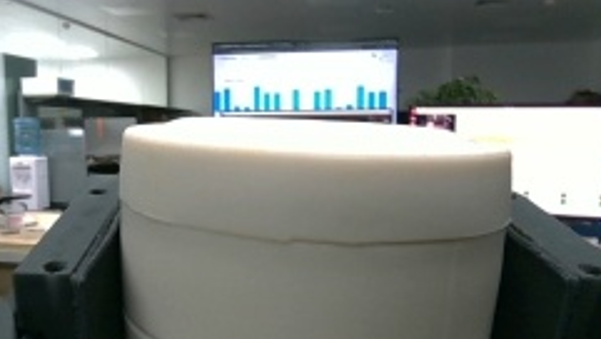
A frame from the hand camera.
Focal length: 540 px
Operator: what depth is the white lid @ x=315, y=262 at
Robot: 0.06 meters
